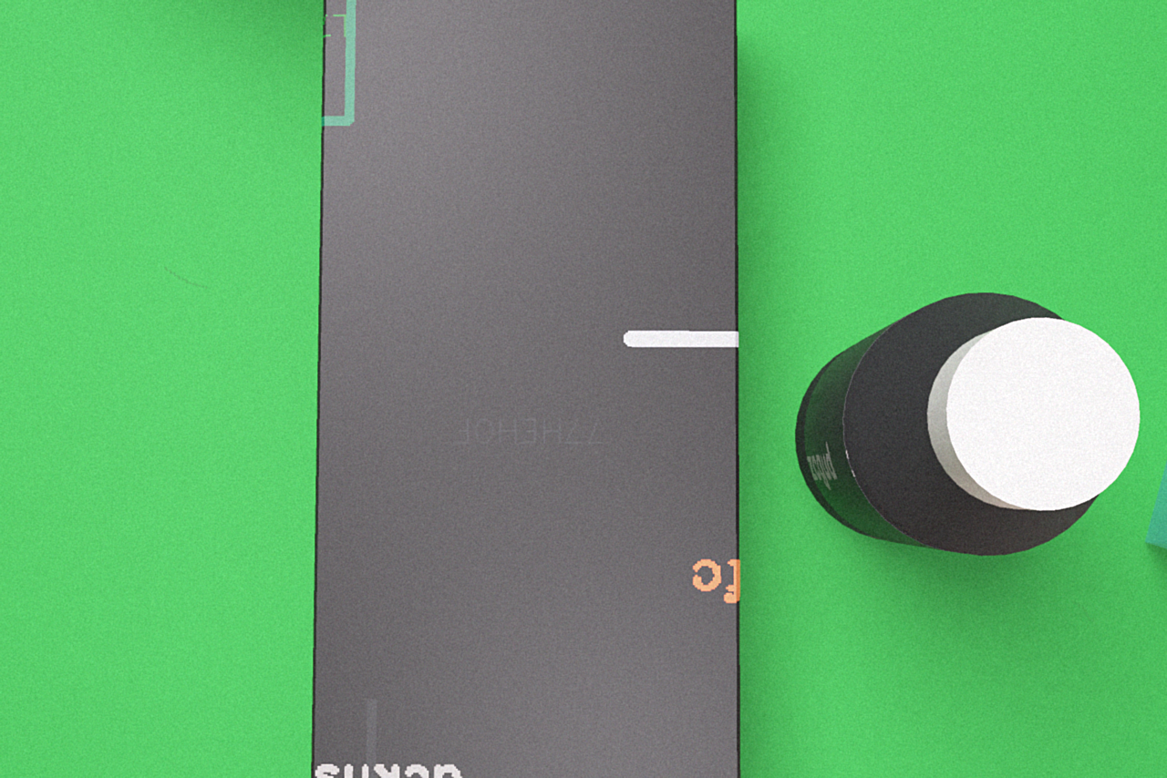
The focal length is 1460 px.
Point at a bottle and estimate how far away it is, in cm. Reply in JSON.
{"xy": [967, 426], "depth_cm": 22.7}
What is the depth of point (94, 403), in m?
0.334
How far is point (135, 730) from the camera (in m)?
0.328
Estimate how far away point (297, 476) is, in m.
0.332
